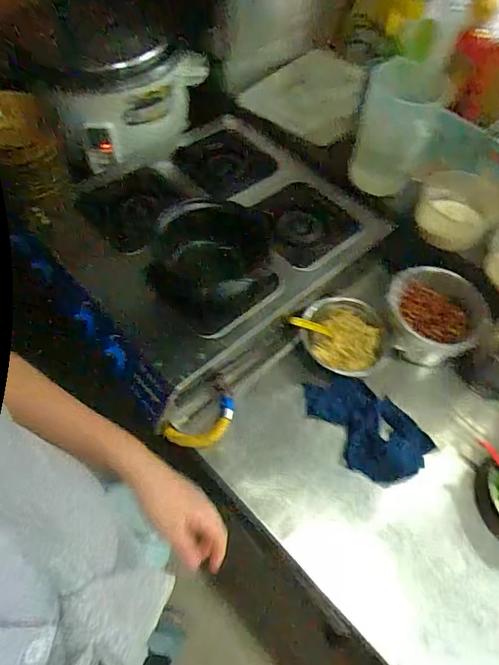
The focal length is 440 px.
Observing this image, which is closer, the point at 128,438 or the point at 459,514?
the point at 128,438

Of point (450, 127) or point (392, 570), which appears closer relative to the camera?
point (392, 570)

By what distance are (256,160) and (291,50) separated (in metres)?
0.397

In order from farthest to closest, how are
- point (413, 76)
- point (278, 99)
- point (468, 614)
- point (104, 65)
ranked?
point (278, 99), point (104, 65), point (413, 76), point (468, 614)

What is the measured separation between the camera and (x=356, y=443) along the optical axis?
73.2 cm

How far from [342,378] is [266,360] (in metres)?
0.136

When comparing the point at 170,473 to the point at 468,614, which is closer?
the point at 170,473

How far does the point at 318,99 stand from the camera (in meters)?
1.007

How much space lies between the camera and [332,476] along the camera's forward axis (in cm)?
71.1

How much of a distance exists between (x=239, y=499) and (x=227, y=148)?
0.693 metres

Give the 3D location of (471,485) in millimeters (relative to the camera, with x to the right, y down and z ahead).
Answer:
(346, 240, 691)

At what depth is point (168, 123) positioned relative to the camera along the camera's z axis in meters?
0.912

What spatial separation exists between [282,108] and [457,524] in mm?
914

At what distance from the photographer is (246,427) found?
2.398ft

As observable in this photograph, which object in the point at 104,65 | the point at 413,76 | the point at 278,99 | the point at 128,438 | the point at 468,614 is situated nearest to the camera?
the point at 128,438

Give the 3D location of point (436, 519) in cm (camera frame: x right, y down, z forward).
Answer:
(28.4, 28.4, 67.2)

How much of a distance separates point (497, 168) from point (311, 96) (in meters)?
0.456

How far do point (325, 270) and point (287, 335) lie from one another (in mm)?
135

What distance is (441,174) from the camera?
2.677 ft

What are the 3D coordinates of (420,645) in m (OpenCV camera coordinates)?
(0.233, 0.426, 0.601)

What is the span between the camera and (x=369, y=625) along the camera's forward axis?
611mm

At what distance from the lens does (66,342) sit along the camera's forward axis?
0.671 metres

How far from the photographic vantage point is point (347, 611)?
61.7cm
